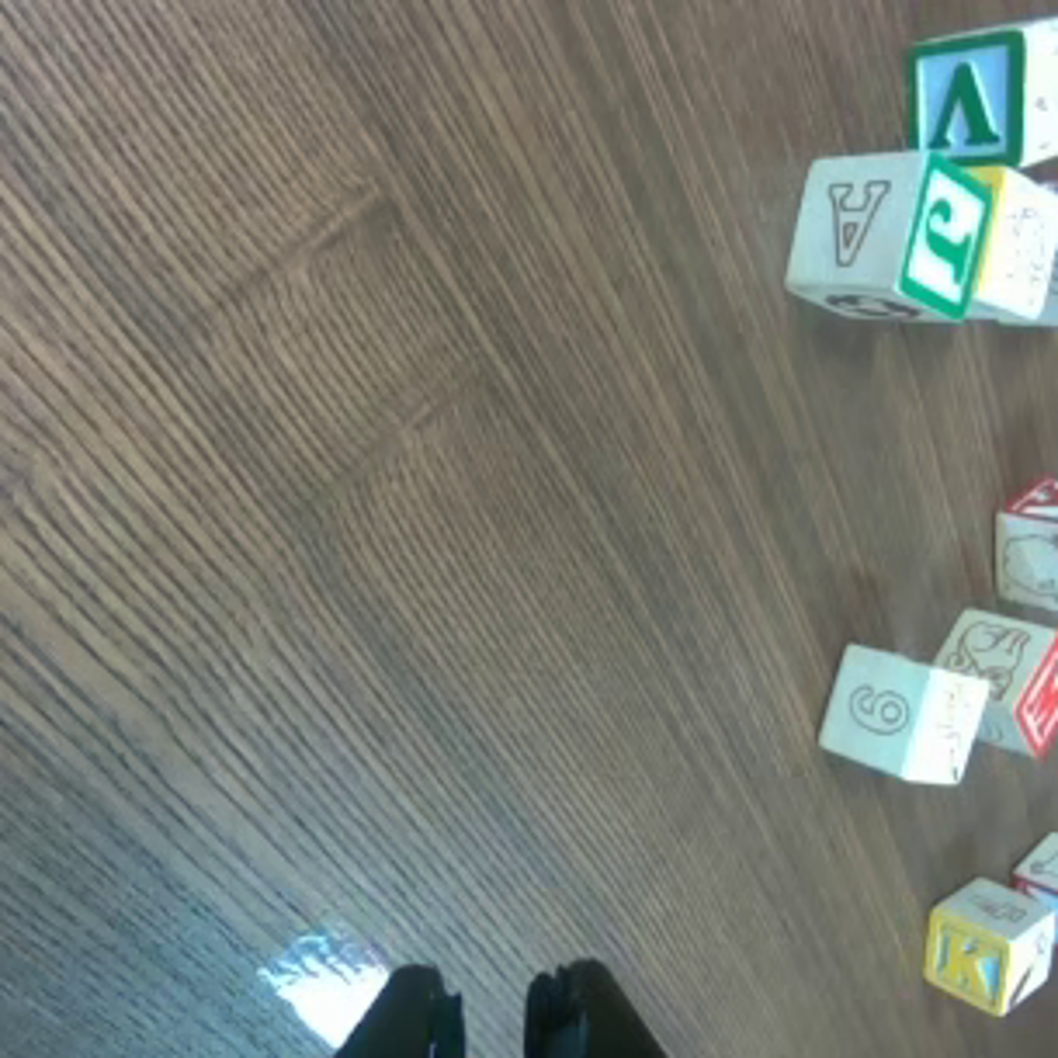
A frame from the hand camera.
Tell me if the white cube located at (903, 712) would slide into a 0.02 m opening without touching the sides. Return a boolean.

false

